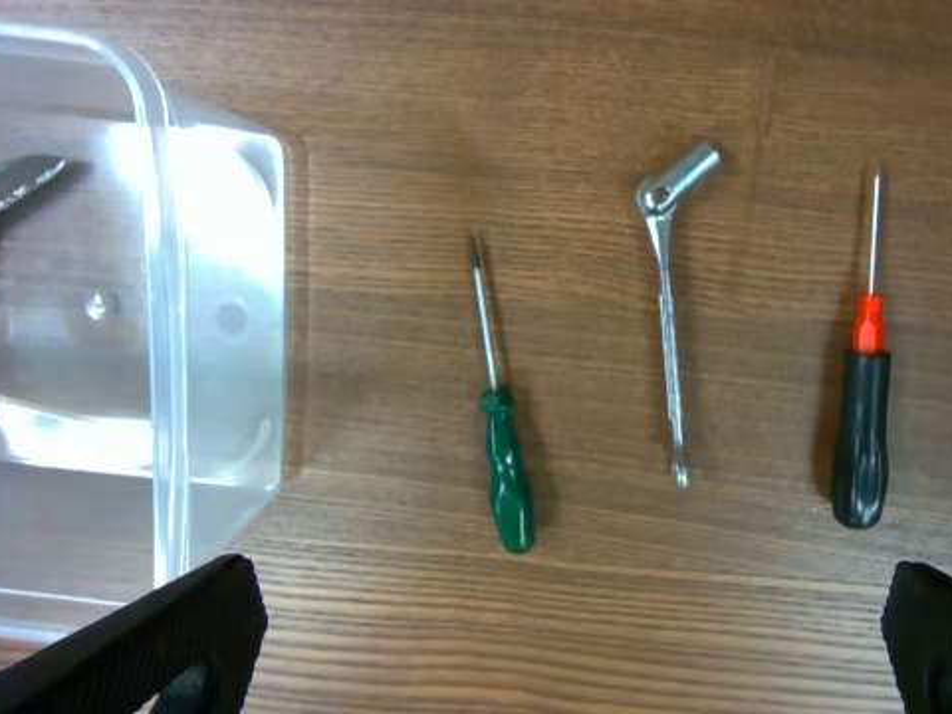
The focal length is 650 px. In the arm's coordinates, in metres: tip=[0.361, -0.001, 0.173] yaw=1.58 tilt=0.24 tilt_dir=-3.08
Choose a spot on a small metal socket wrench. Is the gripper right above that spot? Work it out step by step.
Small metal socket wrench: at (663, 189)
Where the gripper would land: (583, 355)
Gap right in the picture ≈ 0.031 m
Gap up in the picture ≈ 0.070 m
Picture right, in the arm's axes = (cos(yaw), sin(yaw)) = (cos(1.58), sin(1.58)) = (-0.009, 1.000)
Picture up, in the arm's axes = (-sin(yaw), cos(yaw)) = (-1.000, -0.009)
Move = gap right × picture right + gap up × picture up = 0.031 × (-0.009, 1.000) + 0.070 × (-1.000, -0.009) = (-0.070, 0.030) m
New position = tip + move = (0.361, -0.001) + (-0.070, 0.030) = (0.291, 0.029) m
Length of the move = √((-0.070)² + 0.030²) = 0.076 m
Lined up (within 0.02 m)? 0.076 ≥ 0.02, so no
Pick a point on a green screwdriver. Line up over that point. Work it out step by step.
Green screwdriver: at (508, 488)
Where the gripper would land: (583, 355)
Gap right in the picture ≈ -0.032 m
Gap up in the picture ≈ -0.056 m
Picture right, in the arm's axes = (cos(yaw), sin(yaw)) = (cos(1.58), sin(1.58)) = (-0.009, 1.000)
Picture up, in the arm's axes = (-sin(yaw), cos(yaw)) = (-1.000, -0.009)
Move = gap right × picture right + gap up × picture up = -0.032 × (-0.009, 1.000) + (-0.056) × (-1.000, -0.009) = (0.056, -0.031) m
New position = tip + move = (0.361, -0.001) + (0.056, -0.031) = (0.417, -0.032) m
Length of the move = √(0.056² + (-0.031)²) = 0.064 m
Lined up before the move (within 0.02 m)? 0.064 ≥ 0.02, so no
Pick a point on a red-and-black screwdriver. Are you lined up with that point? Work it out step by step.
Red-and-black screwdriver: at (861, 465)
Where the gripper would land: (583, 355)
Gap right in the picture ≈ 0.115 m
Gap up in the picture ≈ -0.041 m
Picture right, in the arm's axes = (cos(yaw), sin(yaw)) = (cos(1.58), sin(1.58)) = (-0.009, 1.000)
Picture up, in the arm's axes = (-sin(yaw), cos(yaw)) = (-1.000, -0.009)
Move = gap right × picture right + gap up × picture up = 0.115 × (-0.009, 1.000) + (-0.041) × (-1.000, -0.009) = (0.040, 0.115) m
New position = tip + move = (0.361, -0.001) + (0.040, 0.115) = (0.401, 0.114) m
Length of the move = √(0.040² + 0.115²) = 0.122 m
Lined up (within 0.02 m)? 0.122 ≥ 0.02, so no
